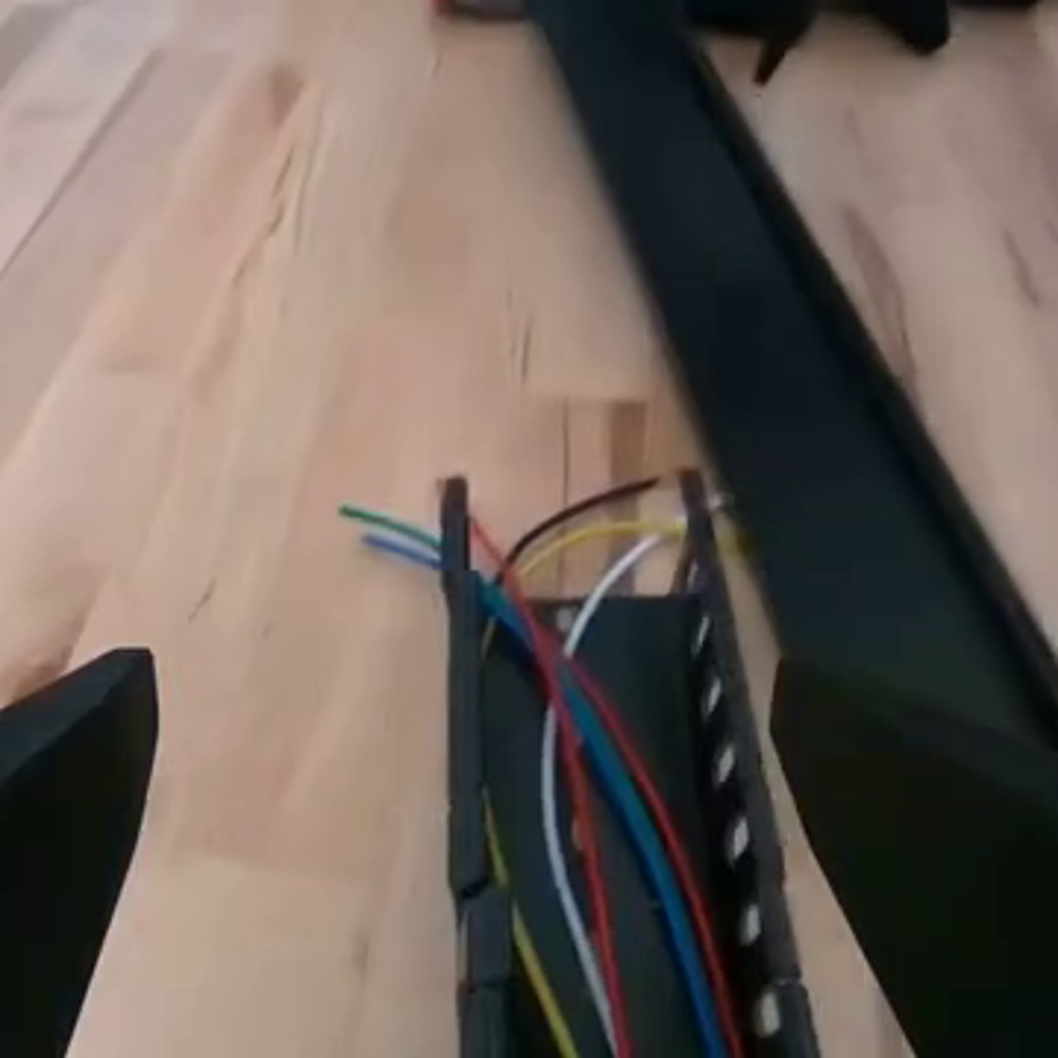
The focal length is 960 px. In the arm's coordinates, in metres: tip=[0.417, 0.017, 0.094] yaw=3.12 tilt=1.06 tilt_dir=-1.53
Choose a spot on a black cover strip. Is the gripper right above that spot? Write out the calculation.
Black cover strip: pixel (897, 606)
Going straight down, the gripper lands at: (496, 957)
Gap right in the picture ≈ 0.094 m
Gap up in the picture ≈ 0.069 m
Picture right, in the arm's axes = (cos(yaw), sin(yaw)) = (cos(3.12), sin(3.12)) = (-1.000, 0.022)
Picture up, in the arm's axes = (-sin(yaw), cos(yaw)) = (-0.022, -1.000)
Move = gap right × picture right + gap up × picture up = 0.094 × (-1.000, 0.022) + 0.069 × (-0.022, -1.000) = (-0.096, -0.067) m
Goal = tip + move = (0.417, 0.017) + (-0.096, -0.067) = (0.321, -0.050) m
Distance to move = √((-0.096)² + (-0.067)²) = 0.117 m
Lined up (within 0.02 m)? 0.117 ≥ 0.02, so no
